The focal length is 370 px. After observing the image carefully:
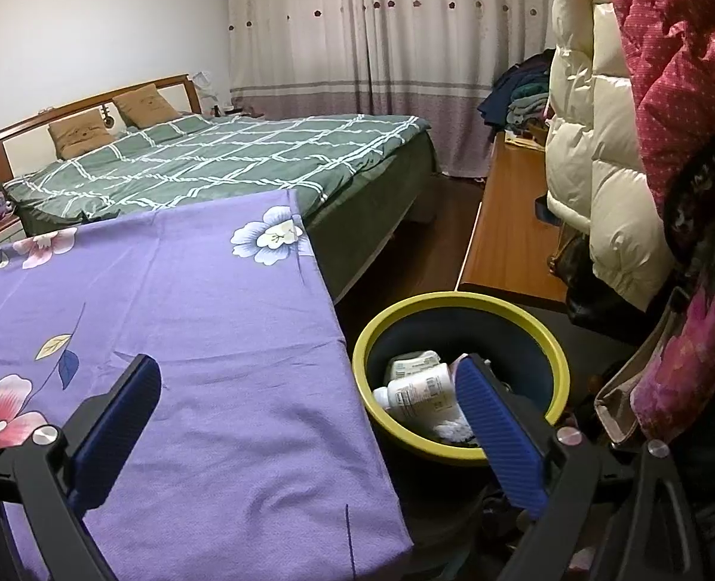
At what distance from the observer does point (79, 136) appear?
1.782m

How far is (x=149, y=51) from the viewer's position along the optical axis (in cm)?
220.7

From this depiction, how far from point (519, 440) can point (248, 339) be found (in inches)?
11.39

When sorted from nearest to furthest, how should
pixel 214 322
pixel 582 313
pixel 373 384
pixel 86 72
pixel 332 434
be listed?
1. pixel 332 434
2. pixel 214 322
3. pixel 373 384
4. pixel 582 313
5. pixel 86 72

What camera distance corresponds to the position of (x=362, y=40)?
2.570 m

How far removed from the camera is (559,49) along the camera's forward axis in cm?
33.2

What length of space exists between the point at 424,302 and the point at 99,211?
1.289 meters

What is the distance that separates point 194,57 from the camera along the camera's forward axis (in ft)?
8.675

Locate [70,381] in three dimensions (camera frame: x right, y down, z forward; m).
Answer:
(-0.274, 0.098, 0.271)

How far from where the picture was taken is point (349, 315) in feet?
5.189

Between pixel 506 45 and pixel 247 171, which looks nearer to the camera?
pixel 247 171

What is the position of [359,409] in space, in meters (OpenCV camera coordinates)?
(0.003, 0.088, 0.261)

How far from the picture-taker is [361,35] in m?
2.543

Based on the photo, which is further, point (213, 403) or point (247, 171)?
point (247, 171)

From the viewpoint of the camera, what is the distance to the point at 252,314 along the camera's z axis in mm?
361

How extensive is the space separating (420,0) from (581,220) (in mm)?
2840

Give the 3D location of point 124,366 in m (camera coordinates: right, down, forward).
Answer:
(-0.219, 0.079, 0.296)

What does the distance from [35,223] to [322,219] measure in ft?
5.313

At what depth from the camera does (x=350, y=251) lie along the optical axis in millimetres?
1288

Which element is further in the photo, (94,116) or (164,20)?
(164,20)

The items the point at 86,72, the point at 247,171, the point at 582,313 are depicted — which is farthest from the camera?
the point at 86,72

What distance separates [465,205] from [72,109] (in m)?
2.941

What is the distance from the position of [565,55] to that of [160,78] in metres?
3.208
